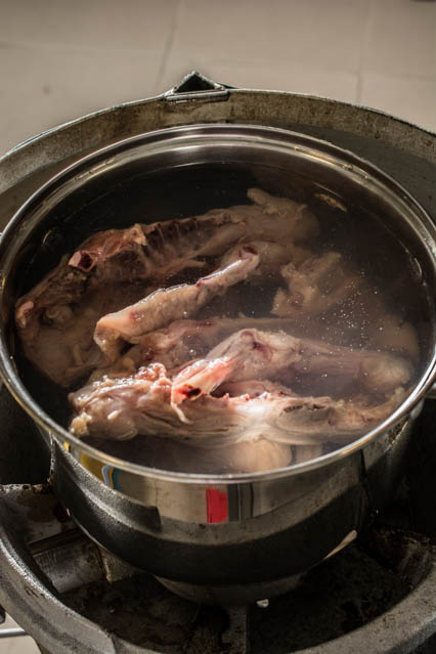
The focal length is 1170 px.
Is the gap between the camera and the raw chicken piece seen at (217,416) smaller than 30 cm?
nope
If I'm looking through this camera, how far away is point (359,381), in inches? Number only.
26
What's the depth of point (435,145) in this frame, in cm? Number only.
79
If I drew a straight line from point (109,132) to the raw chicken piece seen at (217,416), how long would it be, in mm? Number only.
268
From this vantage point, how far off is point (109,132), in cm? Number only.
82
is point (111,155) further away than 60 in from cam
nope
